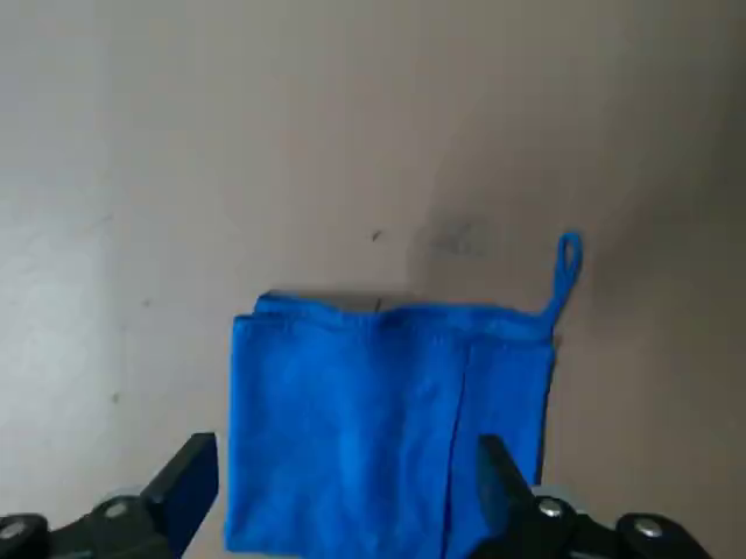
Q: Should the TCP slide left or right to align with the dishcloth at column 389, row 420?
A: Right.
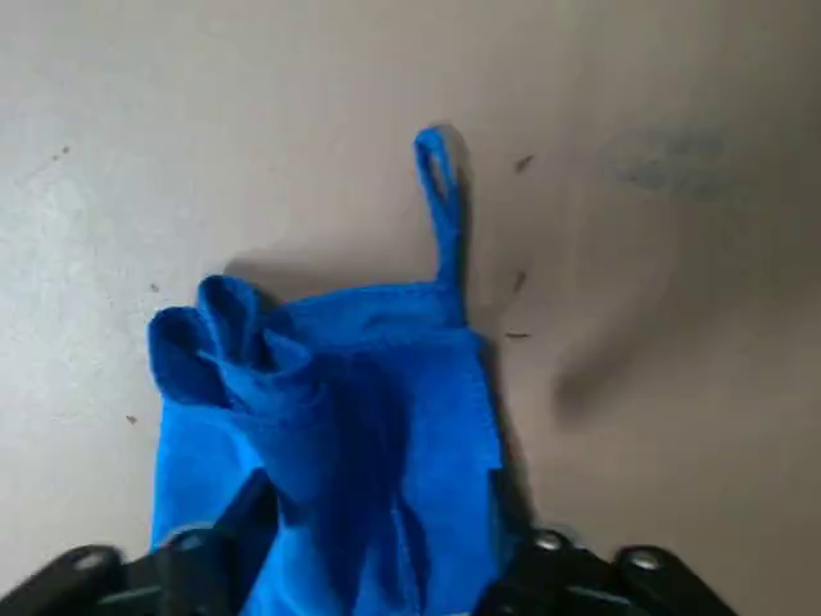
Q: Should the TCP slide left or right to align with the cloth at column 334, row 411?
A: Left.
